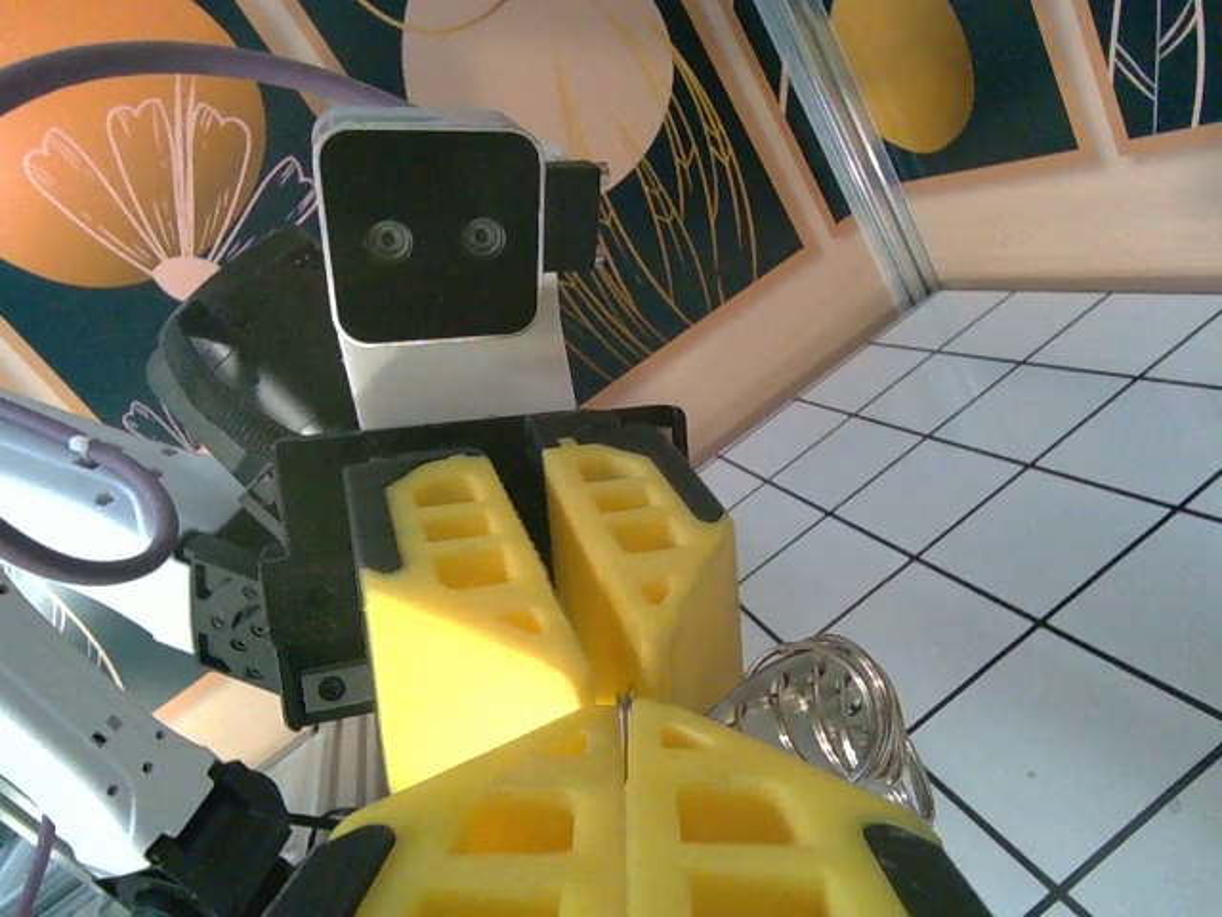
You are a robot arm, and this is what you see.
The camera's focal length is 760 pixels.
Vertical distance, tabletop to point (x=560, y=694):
26.6 centimetres
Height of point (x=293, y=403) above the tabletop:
30.4 centimetres
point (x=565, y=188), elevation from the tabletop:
31.3 centimetres
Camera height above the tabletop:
31.8 centimetres
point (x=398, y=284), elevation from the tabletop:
31.6 centimetres
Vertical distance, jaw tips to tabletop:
25.8 centimetres
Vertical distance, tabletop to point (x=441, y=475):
28.5 centimetres
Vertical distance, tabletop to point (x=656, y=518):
26.4 centimetres
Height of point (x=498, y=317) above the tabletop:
29.9 centimetres
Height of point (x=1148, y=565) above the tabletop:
0.0 centimetres
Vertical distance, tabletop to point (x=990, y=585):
0.0 centimetres
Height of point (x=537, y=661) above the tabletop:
27.1 centimetres
